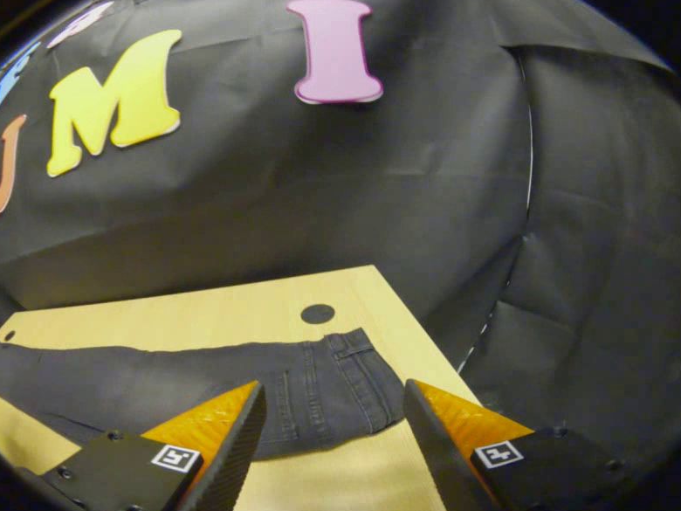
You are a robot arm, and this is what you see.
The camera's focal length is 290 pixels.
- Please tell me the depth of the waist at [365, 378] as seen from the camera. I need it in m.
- 0.262 meters
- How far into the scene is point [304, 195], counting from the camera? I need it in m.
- 0.483 meters
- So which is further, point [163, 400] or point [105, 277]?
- Point [105, 277]
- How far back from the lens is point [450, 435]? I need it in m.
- 0.078 meters
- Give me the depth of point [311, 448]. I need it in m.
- 0.187 meters
